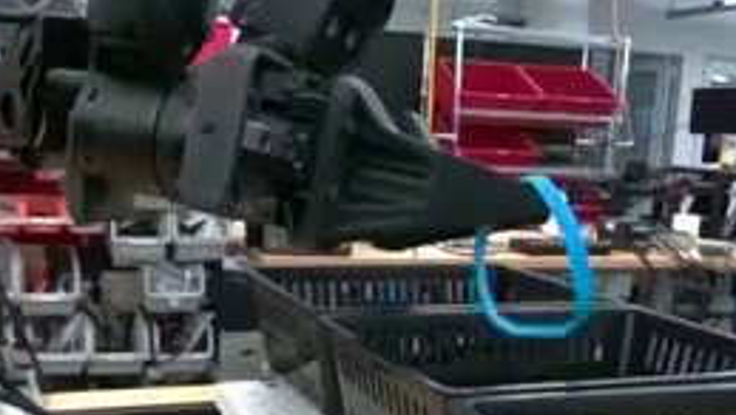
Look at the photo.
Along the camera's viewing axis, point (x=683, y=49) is 5758 millimeters out.
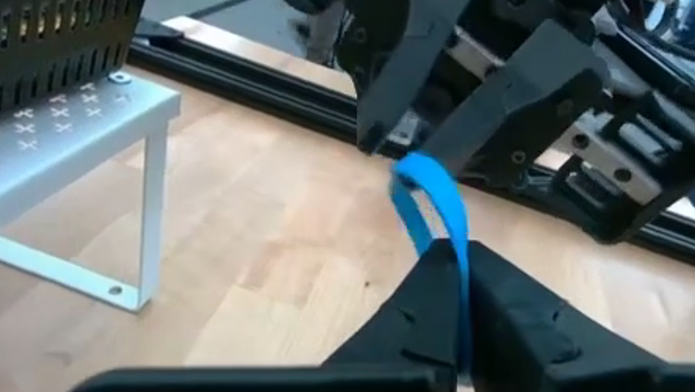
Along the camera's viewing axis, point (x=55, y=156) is 185 millimeters out.
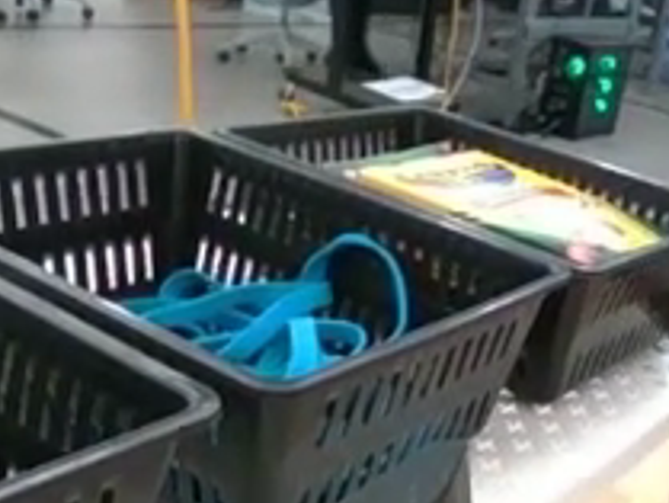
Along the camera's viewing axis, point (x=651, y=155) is 4642 millimeters out.
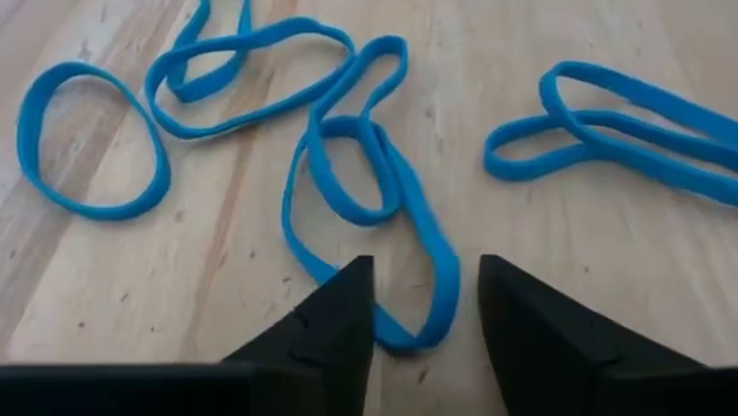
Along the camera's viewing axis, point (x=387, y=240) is 121 millimeters out.
